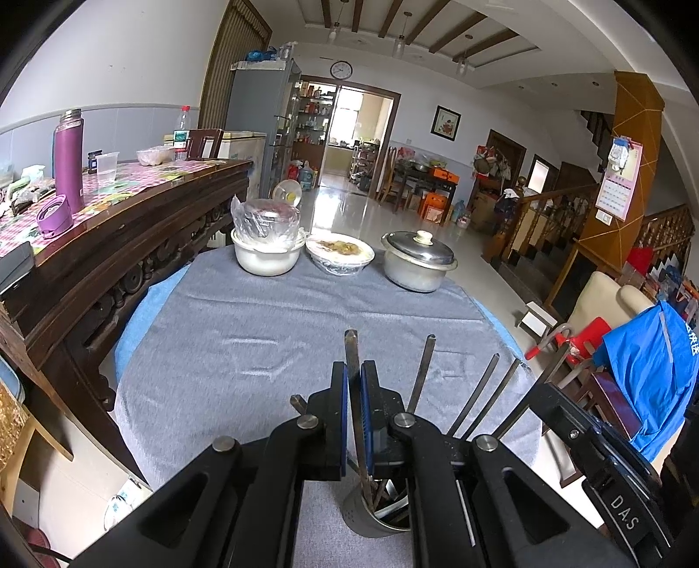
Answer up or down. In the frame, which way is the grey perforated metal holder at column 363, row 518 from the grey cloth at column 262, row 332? Down
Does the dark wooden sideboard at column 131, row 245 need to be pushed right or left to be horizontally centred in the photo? Right
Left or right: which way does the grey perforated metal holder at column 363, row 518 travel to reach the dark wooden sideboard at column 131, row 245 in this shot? Left
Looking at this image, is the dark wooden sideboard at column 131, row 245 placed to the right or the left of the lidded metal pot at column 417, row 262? Left
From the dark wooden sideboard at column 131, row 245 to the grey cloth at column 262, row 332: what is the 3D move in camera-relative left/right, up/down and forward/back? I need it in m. 0.244 m right, 0.159 m down and 0.096 m forward
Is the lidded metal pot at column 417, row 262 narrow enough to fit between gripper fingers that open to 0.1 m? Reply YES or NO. NO
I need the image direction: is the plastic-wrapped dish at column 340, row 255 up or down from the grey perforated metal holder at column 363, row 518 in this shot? Up
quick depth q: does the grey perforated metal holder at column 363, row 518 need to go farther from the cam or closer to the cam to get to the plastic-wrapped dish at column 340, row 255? Farther
